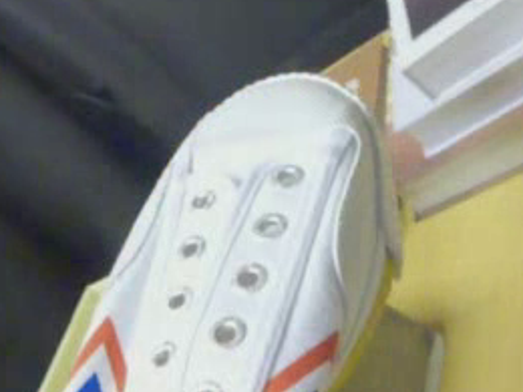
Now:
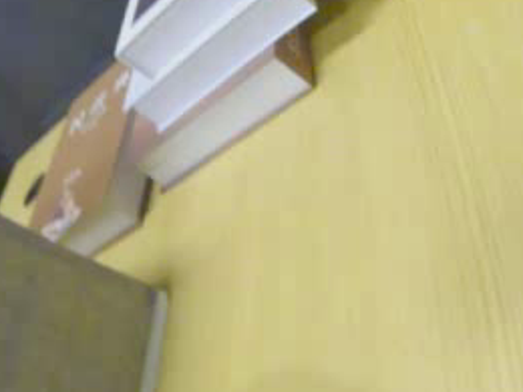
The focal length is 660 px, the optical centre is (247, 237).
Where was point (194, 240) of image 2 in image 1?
[467, 279]
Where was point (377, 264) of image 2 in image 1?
out of view
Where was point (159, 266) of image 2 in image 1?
[429, 304]
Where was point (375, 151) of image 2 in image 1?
out of view
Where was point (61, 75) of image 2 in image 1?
[235, 67]
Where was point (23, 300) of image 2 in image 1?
hidden
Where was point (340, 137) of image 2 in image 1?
out of view
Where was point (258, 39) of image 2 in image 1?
out of view
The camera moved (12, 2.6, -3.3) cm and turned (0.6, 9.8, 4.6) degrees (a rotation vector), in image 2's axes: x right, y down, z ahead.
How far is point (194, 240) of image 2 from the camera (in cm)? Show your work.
In image 1: (467, 279)
Lens distortion: too large to triangulate
Estimated depth ≈ 47.3 cm
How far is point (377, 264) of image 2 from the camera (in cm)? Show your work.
In image 1: out of view, so can't triangulate
Estimated depth ≈ 32.4 cm
